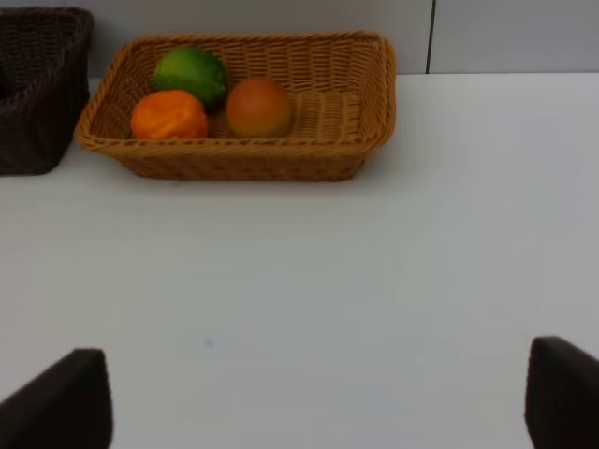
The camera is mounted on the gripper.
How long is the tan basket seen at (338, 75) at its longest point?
29.1 cm
